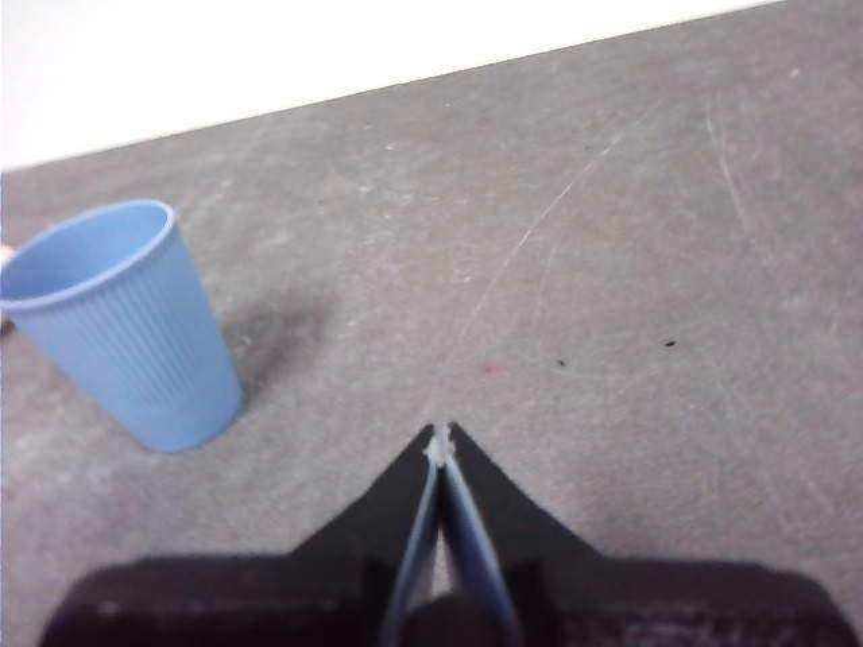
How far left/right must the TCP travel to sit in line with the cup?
0.132 m left.
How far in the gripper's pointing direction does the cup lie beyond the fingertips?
0.125 m.
